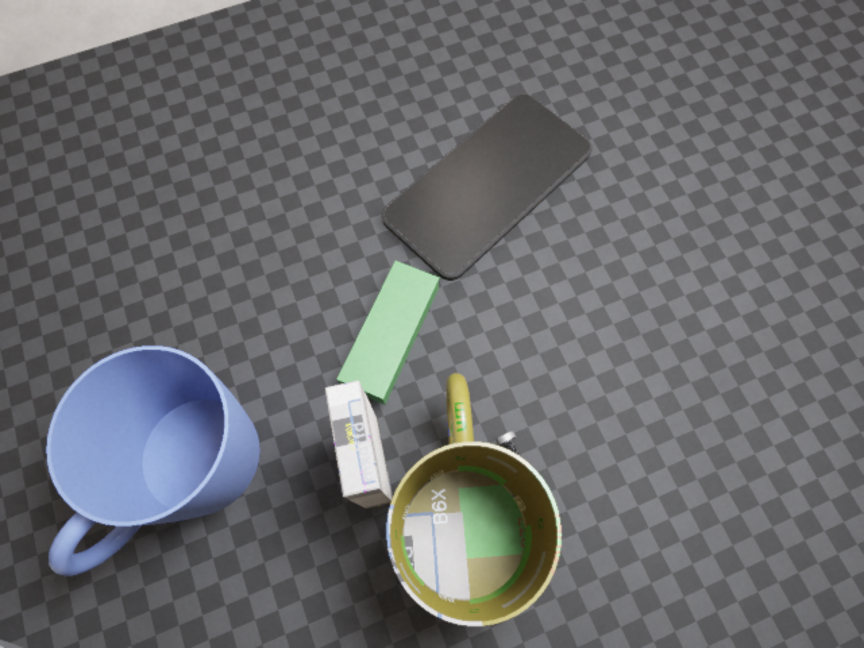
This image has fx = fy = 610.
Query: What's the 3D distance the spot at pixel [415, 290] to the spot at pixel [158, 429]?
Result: About 175 millimetres.
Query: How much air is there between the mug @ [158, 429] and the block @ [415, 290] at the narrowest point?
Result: About 54 millimetres.
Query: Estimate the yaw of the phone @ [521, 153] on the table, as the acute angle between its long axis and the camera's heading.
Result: About 46°.
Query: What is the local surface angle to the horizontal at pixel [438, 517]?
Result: About 0°.
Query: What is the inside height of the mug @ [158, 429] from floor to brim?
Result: About 79 millimetres.
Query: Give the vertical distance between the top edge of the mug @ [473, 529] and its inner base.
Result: About 85 millimetres.
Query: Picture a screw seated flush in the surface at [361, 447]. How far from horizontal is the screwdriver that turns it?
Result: About 90°.
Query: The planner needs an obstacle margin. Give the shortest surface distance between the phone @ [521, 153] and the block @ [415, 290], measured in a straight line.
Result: About 7 millimetres.
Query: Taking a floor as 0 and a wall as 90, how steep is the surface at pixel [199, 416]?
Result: About 0°.
